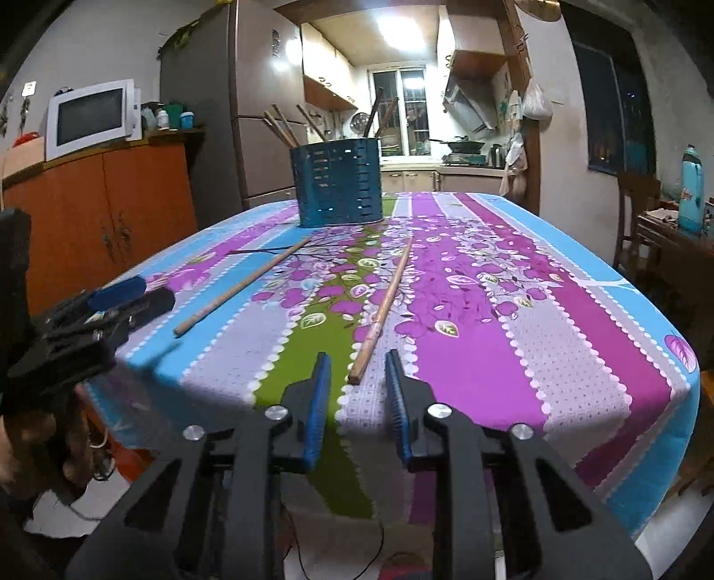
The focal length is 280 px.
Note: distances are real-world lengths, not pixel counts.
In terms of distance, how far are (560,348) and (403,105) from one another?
390.8 cm

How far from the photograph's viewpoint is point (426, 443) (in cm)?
6.9

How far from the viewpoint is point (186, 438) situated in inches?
2.43

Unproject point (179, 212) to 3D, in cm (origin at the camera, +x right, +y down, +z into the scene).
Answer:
(-72.6, -33.7, 90.2)

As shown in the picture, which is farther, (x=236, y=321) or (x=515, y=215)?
(x=515, y=215)

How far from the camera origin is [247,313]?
0.675 ft

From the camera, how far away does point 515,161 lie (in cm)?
125.3

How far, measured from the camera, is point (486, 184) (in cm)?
153.3

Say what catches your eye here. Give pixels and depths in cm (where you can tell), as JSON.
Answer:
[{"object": "microwave", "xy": [92, 116]}, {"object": "blue slotted utensil holder", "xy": [339, 183], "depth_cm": 40.2}, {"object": "orange cabinet", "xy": [112, 210]}]

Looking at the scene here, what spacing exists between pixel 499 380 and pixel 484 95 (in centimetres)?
255.3

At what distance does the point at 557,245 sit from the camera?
0.962 ft

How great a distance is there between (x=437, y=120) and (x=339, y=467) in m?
3.864

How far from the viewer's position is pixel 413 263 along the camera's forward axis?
10.45 inches

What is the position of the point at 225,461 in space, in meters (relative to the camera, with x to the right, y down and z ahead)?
(-0.039, 0.049, 0.062)

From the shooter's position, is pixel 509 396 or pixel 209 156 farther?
pixel 209 156

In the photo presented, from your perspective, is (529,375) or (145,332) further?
(145,332)

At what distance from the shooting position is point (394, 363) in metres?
0.112

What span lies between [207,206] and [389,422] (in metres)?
1.255
